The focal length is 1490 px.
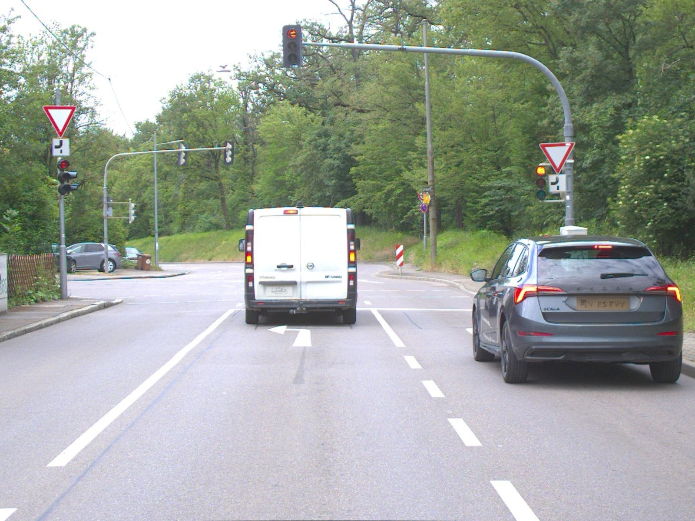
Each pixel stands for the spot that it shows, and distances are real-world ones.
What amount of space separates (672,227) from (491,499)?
100 feet

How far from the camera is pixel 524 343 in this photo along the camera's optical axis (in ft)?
47.6

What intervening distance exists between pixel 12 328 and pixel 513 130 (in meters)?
39.0

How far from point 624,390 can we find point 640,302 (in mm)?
1518

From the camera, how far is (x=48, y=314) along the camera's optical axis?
1150 inches

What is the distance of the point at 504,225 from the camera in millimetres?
61667

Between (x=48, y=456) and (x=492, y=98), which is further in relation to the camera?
(x=492, y=98)

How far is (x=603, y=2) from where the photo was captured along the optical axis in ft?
141

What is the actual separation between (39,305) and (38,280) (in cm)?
56

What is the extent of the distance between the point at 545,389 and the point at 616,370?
4.03 feet

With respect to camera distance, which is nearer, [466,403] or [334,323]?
[466,403]

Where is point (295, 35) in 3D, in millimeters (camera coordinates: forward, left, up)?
(34967, 1227, 5260)

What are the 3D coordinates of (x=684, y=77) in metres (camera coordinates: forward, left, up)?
(44.73, -10.10, 5.43)

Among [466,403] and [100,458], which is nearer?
[100,458]

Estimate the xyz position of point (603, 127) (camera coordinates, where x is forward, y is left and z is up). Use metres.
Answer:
(42.30, -7.24, 3.75)

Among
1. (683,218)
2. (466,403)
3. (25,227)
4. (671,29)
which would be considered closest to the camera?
(466,403)

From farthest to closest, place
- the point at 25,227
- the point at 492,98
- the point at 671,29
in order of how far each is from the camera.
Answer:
the point at 492,98 → the point at 671,29 → the point at 25,227

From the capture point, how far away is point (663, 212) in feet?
126

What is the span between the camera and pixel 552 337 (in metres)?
13.7

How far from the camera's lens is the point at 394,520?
8098 millimetres

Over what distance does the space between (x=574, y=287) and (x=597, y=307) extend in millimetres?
288

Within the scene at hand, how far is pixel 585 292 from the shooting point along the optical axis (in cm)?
1374

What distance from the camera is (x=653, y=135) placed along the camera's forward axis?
3836 cm
